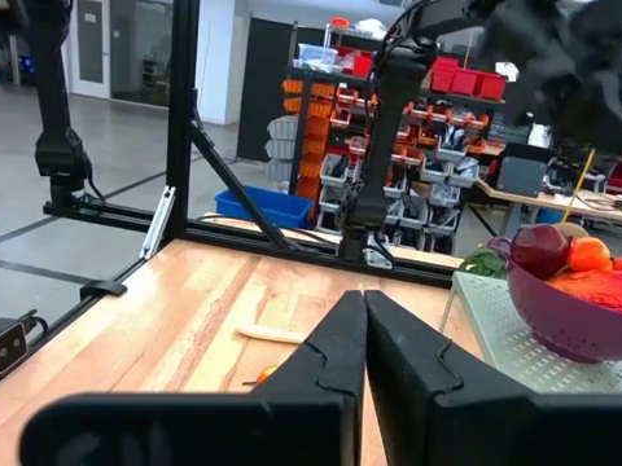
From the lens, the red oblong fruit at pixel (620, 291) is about 12.6 in away.
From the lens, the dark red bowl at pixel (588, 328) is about 12.6 in away.
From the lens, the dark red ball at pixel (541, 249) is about 14.1 in away.
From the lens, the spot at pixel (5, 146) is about 162.8 in away.
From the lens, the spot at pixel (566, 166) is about 109.5 in away.
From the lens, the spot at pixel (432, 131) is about 91.3 in away.
